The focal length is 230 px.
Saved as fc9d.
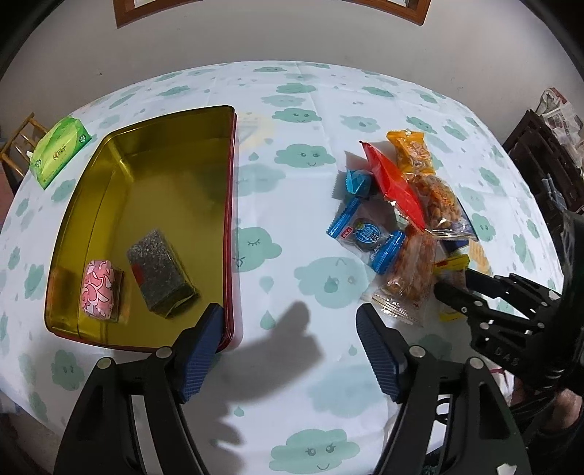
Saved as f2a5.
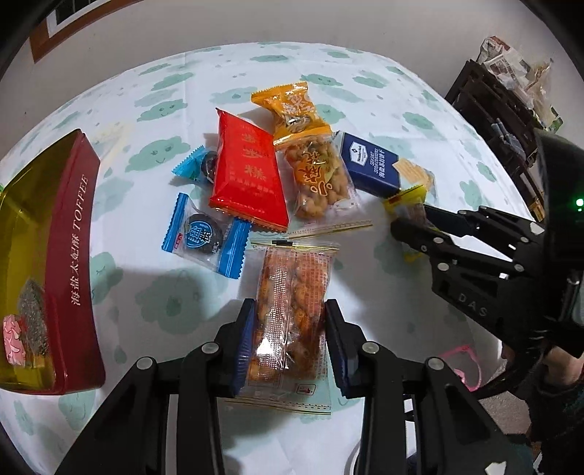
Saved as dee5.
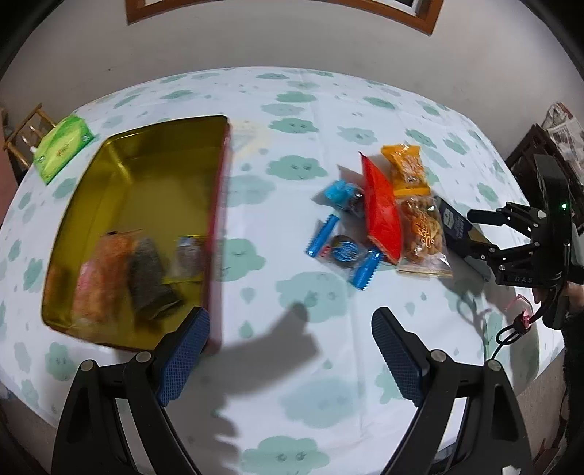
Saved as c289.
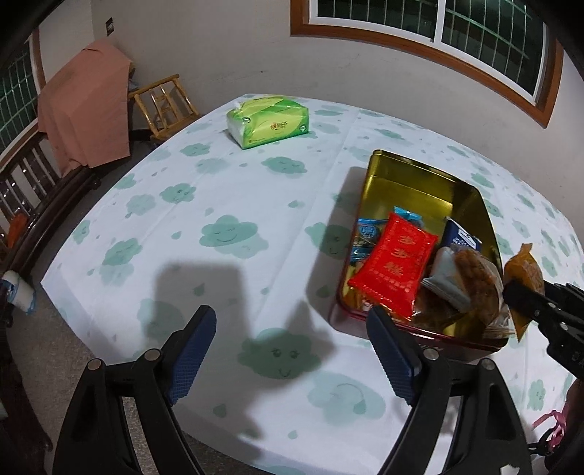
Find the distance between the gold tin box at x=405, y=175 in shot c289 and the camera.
About 11.2in.
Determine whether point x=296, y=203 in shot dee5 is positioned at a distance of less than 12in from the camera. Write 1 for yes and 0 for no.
1
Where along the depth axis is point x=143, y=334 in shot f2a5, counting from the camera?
Looks like 4.7in.
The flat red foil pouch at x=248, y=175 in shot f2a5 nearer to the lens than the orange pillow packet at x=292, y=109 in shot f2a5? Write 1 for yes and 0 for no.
1
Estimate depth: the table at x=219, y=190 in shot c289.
It's roughly 11.7in from the lens.
